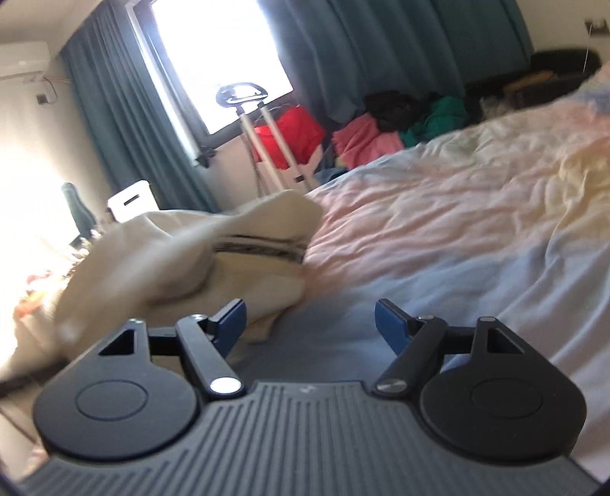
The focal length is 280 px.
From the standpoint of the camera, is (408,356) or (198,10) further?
(198,10)

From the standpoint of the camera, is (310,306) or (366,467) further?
(310,306)

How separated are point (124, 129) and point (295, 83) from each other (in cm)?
126.4

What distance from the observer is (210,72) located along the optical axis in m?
1.55

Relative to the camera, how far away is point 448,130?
96.9 centimetres

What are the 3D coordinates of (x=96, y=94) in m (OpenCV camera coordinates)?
(-1.613, -1.088, 1.480)

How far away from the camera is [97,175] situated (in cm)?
168.9

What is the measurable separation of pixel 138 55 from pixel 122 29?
12.66 inches

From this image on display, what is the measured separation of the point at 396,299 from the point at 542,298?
5.67 inches

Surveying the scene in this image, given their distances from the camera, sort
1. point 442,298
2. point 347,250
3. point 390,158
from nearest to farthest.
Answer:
point 442,298 < point 347,250 < point 390,158

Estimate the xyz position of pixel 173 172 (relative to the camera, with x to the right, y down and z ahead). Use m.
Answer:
(-0.908, -0.441, 1.698)

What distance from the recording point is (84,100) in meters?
1.47

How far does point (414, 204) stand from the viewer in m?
0.41

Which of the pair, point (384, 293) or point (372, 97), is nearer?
point (384, 293)

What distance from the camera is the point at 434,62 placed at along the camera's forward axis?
1.25 meters

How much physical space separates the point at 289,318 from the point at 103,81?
223.9 cm

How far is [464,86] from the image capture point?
1.28 metres

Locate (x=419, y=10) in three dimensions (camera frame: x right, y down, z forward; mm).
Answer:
(612, -1266, 1105)

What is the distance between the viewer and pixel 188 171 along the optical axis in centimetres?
169.7

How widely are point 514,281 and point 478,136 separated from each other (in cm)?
44.0

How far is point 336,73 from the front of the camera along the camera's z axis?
4.484ft

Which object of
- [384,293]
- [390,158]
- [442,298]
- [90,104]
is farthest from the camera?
[90,104]
